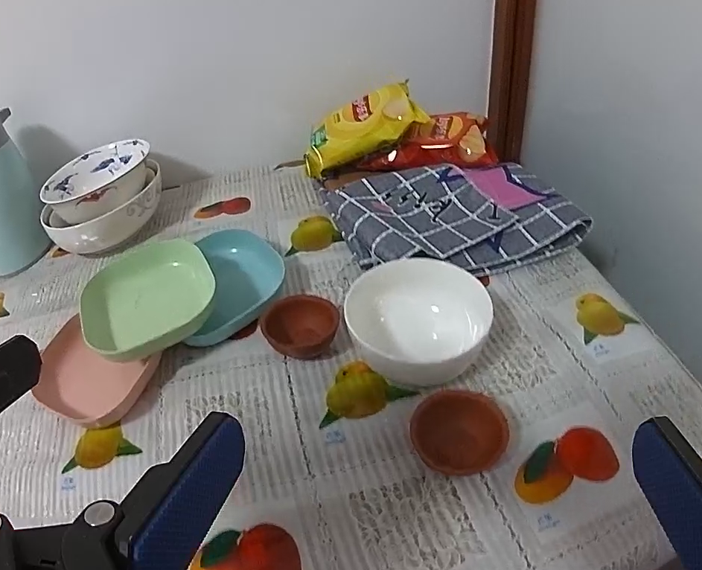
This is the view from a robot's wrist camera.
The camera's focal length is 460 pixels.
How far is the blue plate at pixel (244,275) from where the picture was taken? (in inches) Roughly 20 inches
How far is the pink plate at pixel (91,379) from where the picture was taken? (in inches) Roughly 16 inches
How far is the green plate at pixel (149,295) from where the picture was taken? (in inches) Roughly 18 inches
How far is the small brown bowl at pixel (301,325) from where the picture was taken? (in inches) Roughly 17 inches
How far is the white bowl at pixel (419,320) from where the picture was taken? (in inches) Roughly 16 inches
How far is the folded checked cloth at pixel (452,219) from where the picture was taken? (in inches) Roughly 20 inches
